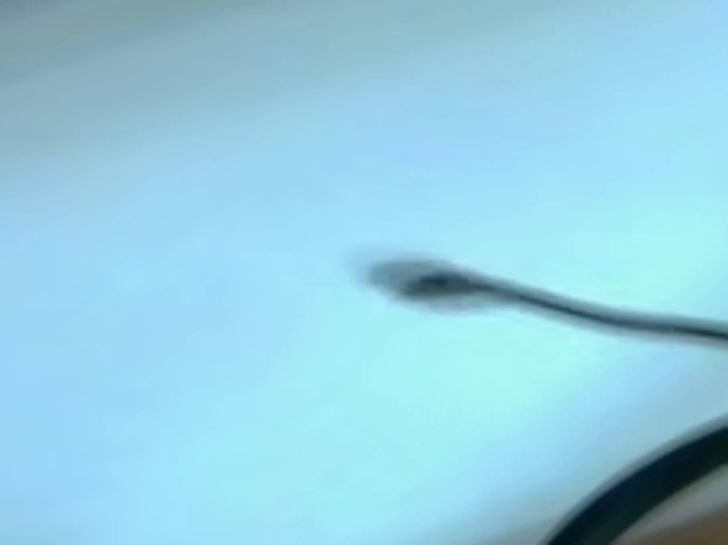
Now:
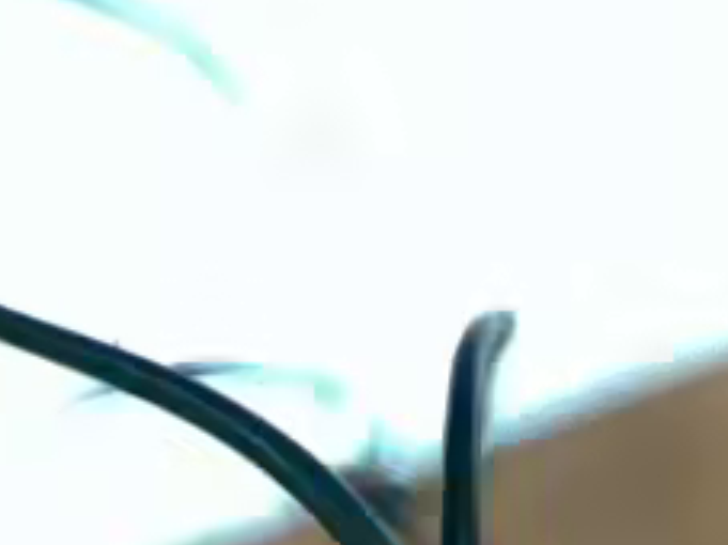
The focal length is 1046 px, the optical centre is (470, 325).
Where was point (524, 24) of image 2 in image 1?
[545, 199]
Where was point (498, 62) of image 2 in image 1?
[520, 232]
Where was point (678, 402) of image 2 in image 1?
[684, 541]
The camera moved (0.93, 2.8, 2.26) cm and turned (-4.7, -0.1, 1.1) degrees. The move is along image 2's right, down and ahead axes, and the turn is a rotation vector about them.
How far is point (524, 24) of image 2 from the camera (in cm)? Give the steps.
Match in image 1: (545, 199)
Lens distortion: small
Corrected for the turn = (545, 199) rotated by (4.7, 0.1, -1.1) degrees = (545, 109)
Disparity in y = 109 - 24 = 85 px
Pixels from centre = 109 - 325 = -216 px
Depth = (focal length · move down - pixels from centre · move ahead) / disparity = (1046 · 2.8 - (-216) · 2.26) / 85 = (2928.8 - (-488.16)) / 85 = 3416.96 / 85 = 40.2 cm
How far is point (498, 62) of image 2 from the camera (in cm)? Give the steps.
Match in image 1: (520, 232)
Lens distortion: small
Corrected for the turn = (520, 232) rotated by (4.7, 0.1, -1.1) degrees = (520, 144)
Disparity in y = 144 - 62 = 82 px
Pixels from centre = 144 - 325 = -181 px
Depth = (focal length · move down - pixels from centre · move ahead) / disparity = (1046 · 2.8 - (-181) · 2.26) / 82 = (2928.8 - (-409.06)) / 82 = 3337.86 / 82 = 40.7 cm
